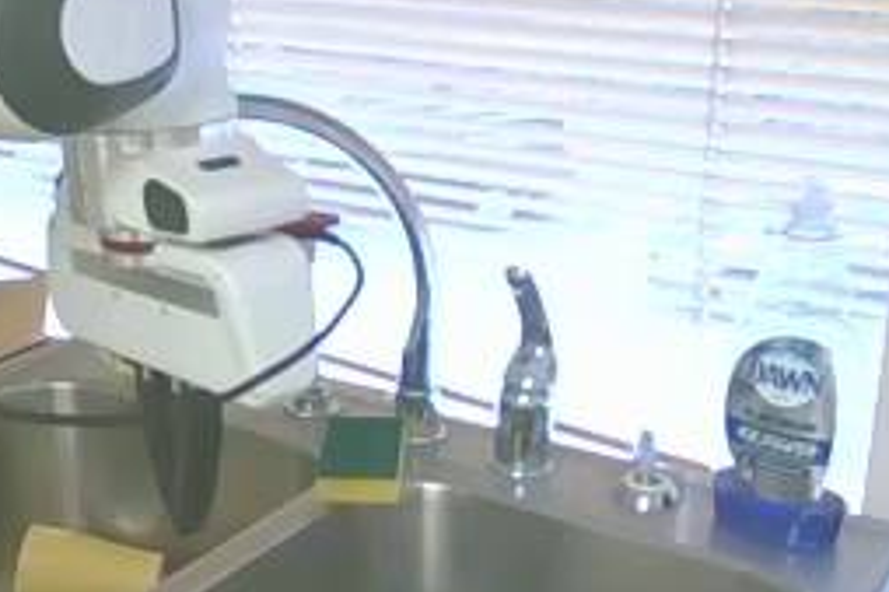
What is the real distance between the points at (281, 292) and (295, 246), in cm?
2.5
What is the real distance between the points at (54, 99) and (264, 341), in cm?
14.4
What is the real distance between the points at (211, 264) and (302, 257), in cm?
4.6
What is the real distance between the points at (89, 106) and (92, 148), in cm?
8.0
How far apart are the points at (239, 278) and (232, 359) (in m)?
0.042
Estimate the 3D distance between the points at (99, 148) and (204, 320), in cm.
9.3
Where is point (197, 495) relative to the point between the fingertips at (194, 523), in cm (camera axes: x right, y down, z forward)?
0.4, -1.6, -1.7
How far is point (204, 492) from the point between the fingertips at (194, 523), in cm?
2.4
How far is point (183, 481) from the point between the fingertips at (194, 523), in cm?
3.7
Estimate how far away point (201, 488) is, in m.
0.744
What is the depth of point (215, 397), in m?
0.722
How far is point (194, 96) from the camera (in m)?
0.642
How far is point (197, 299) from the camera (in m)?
0.661
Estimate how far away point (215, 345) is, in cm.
65.5
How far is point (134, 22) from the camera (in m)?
0.575
